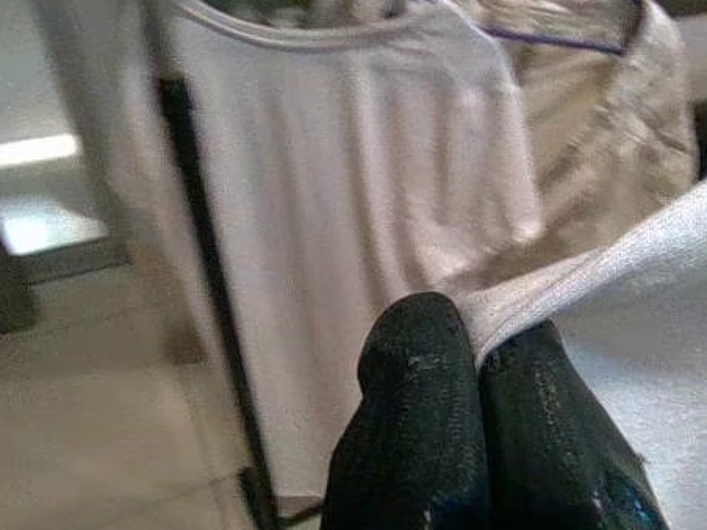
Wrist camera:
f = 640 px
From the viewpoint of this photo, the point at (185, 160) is 0.54 m away.
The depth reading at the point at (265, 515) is 0.85 m.
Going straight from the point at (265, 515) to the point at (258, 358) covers 0.27 m.
